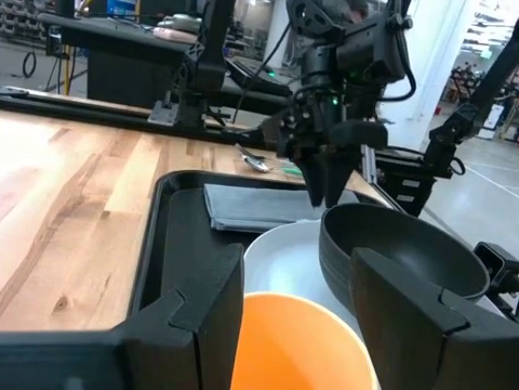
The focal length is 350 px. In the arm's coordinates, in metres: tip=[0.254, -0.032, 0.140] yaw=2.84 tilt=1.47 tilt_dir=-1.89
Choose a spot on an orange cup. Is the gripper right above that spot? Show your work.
Orange cup: pixel (302, 352)
Spot straight below the gripper: below the picture
Offset right in the picture: about 0.036 m
Offset up in the picture: about 0.063 m
Picture right, in the arm's axes = (cos(yaw), sin(yaw)) = (cos(2.84), sin(2.84)) = (-0.955, 0.297)
Picture up, in the arm's axes = (-sin(yaw), cos(yaw)) = (-0.297, -0.955)
Move = offset right * picture right + offset up * picture up = 0.036 * (-0.955, 0.297) + 0.063 * (-0.297, -0.955) = (-0.053, -0.049) m
New position = tip + move = (0.254, -0.032) + (-0.053, -0.049) = (0.201, -0.081) m
Length of the move = sqrt((-0.053)^2 + (-0.049)^2) = 0.072 m
Lined up (within 0.02 m)? 0.072 >= 0.02, so no
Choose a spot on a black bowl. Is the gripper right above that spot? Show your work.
Black bowl: pixel (360, 225)
Spot straight below the gripper: below the picture
Offset right in the picture: about 0.119 m
Offset up in the picture: about 0.247 m
Picture right, in the arm's axes = (cos(yaw), sin(yaw)) = (cos(2.84), sin(2.84)) = (-0.955, 0.297)
Picture up, in the arm's axes = (-sin(yaw), cos(yaw)) = (-0.297, -0.955)
Move = offset right * picture right + offset up * picture up = 0.119 * (-0.955, 0.297) + 0.247 * (-0.297, -0.955) = (-0.187, -0.201) m
New position = tip + move = (0.254, -0.032) + (-0.187, -0.201) = (0.067, -0.233) m
Length of the move = sqrt((-0.187)^2 + (-0.201)^2) = 0.275 m
Lined up (within 0.02 m)? 0.275 >= 0.02, so no
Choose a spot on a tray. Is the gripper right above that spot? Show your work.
Tray: pixel (182, 243)
Spot straight below the gripper: below the picture
Offset right in the picture: about -0.072 m
Offset up in the picture: about 0.247 m
Picture right, in the arm's axes = (cos(yaw), sin(yaw)) = (cos(2.84), sin(2.84)) = (-0.955, 0.297)
Picture up, in the arm's axes = (-sin(yaw), cos(yaw)) = (-0.297, -0.955)
Move = offset right * picture right + offset up * picture up = -0.072 * (-0.955, 0.297) + 0.247 * (-0.297, -0.955) = (-0.005, -0.257) m
New position = tip + move = (0.254, -0.032) + (-0.005, -0.257) = (0.249, -0.289) m
Length of the move = sqrt((-0.005)^2 + (-0.257)^2) = 0.257 m
Lined up (within 0.02 m)? 0.257 >= 0.02, so no
